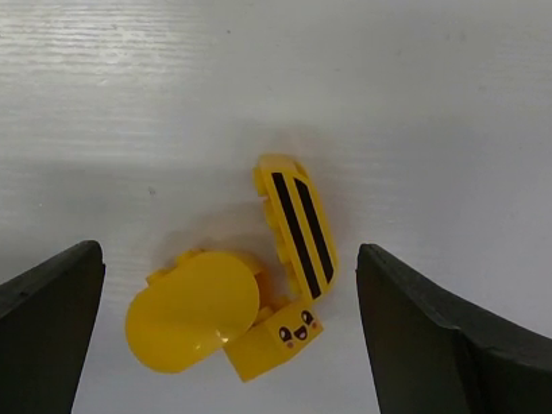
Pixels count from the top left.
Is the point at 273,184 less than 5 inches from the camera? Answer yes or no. no
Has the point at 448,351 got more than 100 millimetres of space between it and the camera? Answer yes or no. no
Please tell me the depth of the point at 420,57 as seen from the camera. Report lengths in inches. About 9.2 inches from the camera.
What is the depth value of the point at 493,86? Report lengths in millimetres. Looks like 240 millimetres.
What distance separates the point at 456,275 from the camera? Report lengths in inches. Roughly 10.5 inches.
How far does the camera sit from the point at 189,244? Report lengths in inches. Approximately 9.9 inches.
